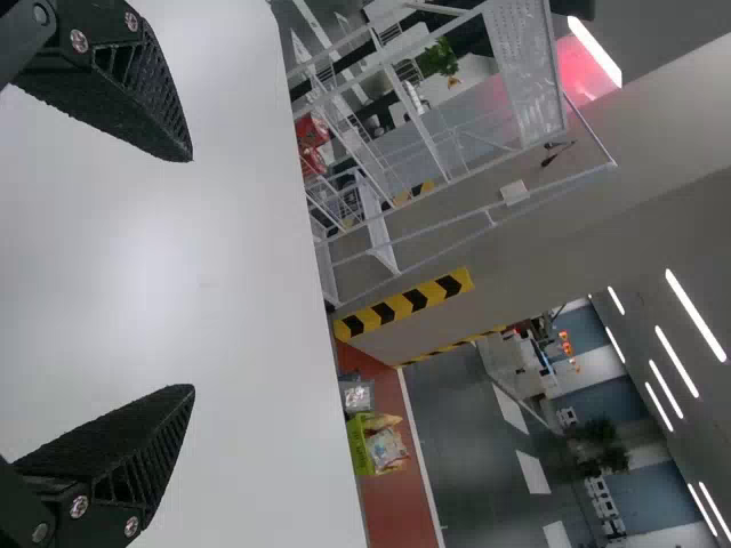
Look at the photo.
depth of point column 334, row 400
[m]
0.504

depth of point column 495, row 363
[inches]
262.4

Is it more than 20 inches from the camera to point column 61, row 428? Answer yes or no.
No.

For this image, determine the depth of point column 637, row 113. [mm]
2148

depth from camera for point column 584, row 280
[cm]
250.3

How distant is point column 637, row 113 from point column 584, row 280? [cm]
89.2

